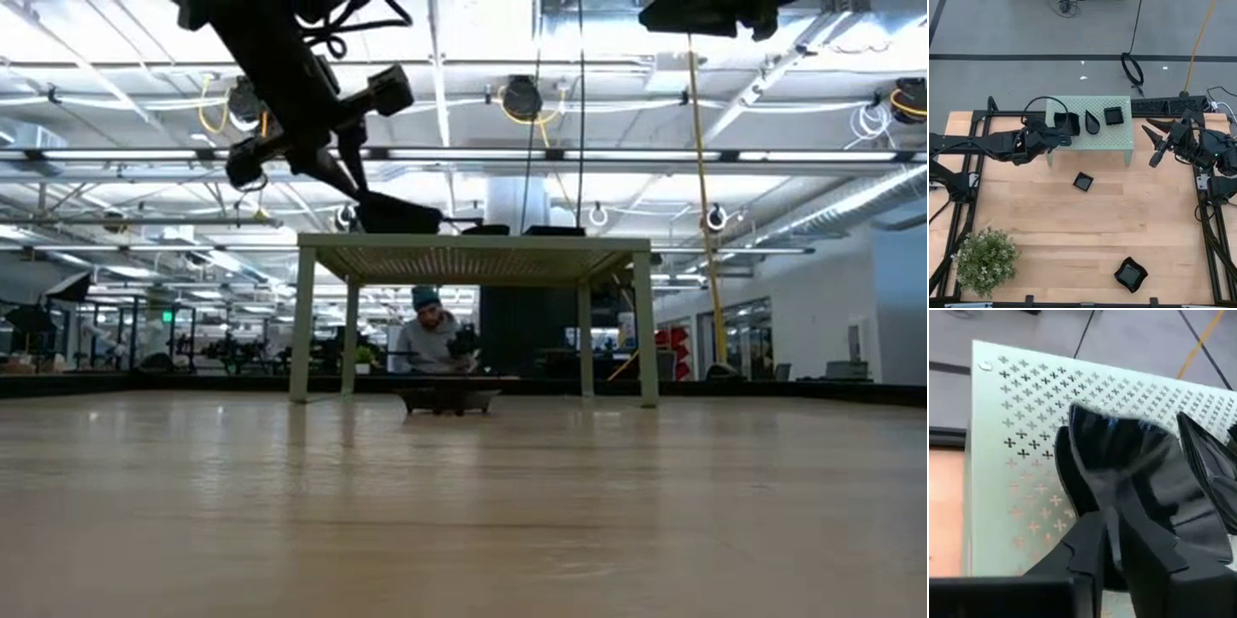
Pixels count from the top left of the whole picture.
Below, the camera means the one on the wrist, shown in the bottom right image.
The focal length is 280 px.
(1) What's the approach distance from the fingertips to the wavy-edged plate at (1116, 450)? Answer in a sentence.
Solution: Moving straight along its axis, the tool tip reaches the level of the wavy-edged plate at (1116, 450) after 2.1 in.
